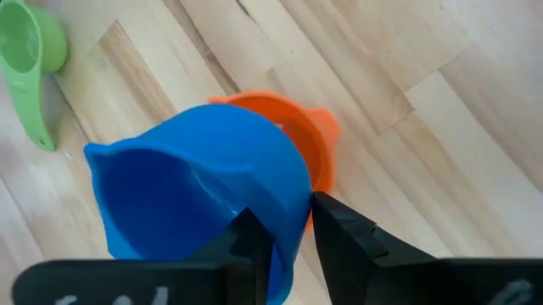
Seen from the hand camera, aiming at the blue cup @ <215, 163> calls for a shift up.
For the TCP to aim directly at the green measuring cup @ <32, 37>, the required in-plane correction is 216 mm to the left and 67 mm up.
For alignment with the blue cup @ <215, 163>, the direction of travel is left.
